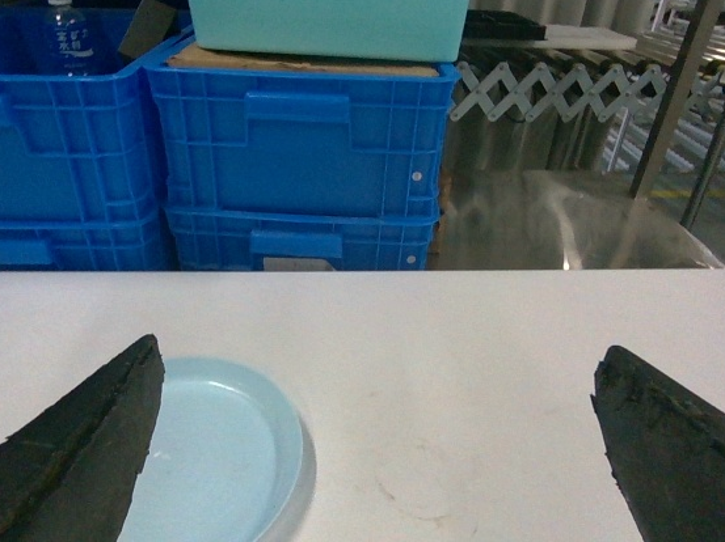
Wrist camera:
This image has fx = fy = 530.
[request] How much space is there between your fingertips and the pale blue tray at pixel <227, 475>? Write numbers in words.
[reply] Two hundred ninety-seven millimetres.
